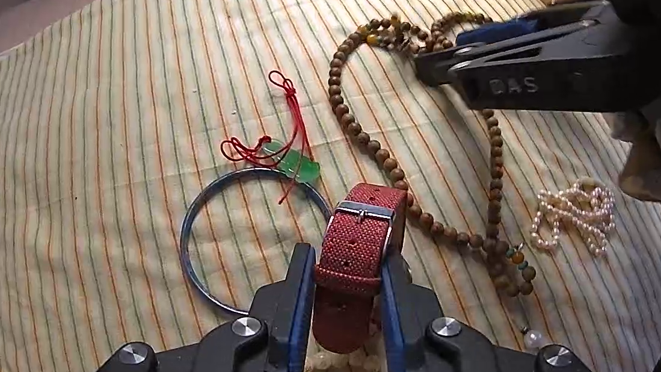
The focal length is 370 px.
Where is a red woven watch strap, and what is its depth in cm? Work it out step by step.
Position in the image: (357, 246)
Opposite edges: (319, 255), (380, 275)
Size in the image = √((380 - 319)² + (275 - 255)²) = 64 px
Actual size ≈ 1.9 cm
Depth = focal length · actual size / size in the image = 370 · 1.9 / 64 = 11.0 cm
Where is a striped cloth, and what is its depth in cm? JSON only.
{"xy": [71, 144], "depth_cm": 17.3}
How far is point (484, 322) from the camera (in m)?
0.151
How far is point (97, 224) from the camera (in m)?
0.155
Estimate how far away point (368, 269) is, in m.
0.103
